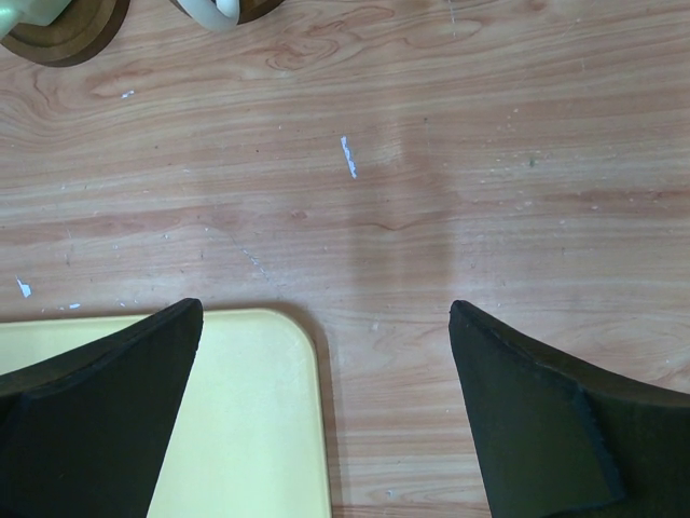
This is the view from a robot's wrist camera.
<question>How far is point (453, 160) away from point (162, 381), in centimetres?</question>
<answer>My estimate is 19.9 cm.</answer>
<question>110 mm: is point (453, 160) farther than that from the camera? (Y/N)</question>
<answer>Y.</answer>
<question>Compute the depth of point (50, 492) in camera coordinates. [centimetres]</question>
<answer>It's roughly 7.4 cm from the lens.</answer>
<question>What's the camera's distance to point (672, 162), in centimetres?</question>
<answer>It's about 23.1 cm away.</answer>
